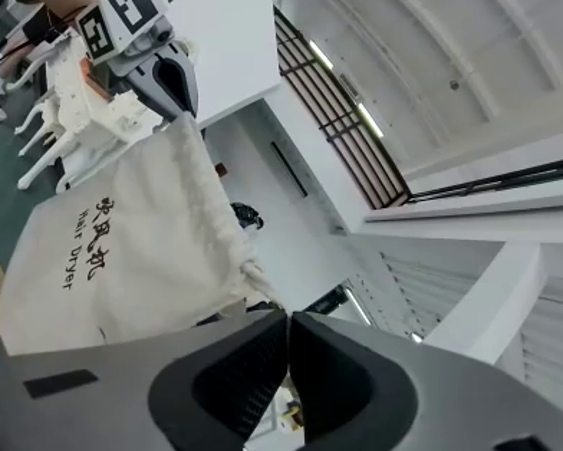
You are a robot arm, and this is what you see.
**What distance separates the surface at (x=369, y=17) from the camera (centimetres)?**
357.4 centimetres.

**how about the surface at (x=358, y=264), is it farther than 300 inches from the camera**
No.

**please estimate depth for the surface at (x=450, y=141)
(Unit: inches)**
156.2 inches.

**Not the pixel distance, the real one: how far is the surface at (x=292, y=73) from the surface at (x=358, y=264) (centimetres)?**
384.8 centimetres.

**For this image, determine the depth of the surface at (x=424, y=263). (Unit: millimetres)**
2232 millimetres.

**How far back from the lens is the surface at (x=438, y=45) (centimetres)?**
280.2 centimetres.

